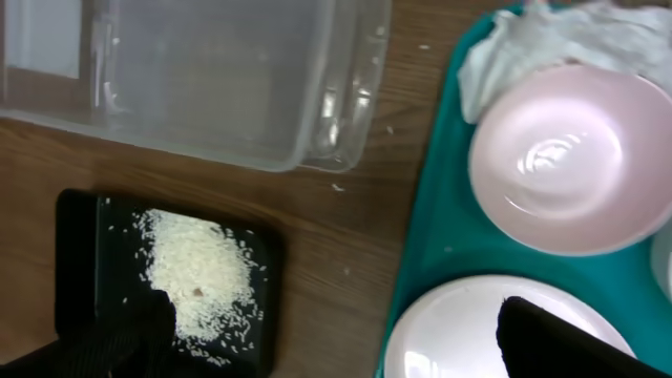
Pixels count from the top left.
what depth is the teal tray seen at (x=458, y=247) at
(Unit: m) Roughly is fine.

0.29 meters.

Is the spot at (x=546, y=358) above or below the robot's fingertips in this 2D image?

Below.

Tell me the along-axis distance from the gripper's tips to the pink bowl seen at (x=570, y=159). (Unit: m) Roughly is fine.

0.17 meters.

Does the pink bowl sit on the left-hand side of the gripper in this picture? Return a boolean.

False

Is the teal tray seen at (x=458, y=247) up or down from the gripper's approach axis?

Down.

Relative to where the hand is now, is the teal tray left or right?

Right.

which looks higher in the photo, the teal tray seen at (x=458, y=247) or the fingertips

The teal tray seen at (x=458, y=247).

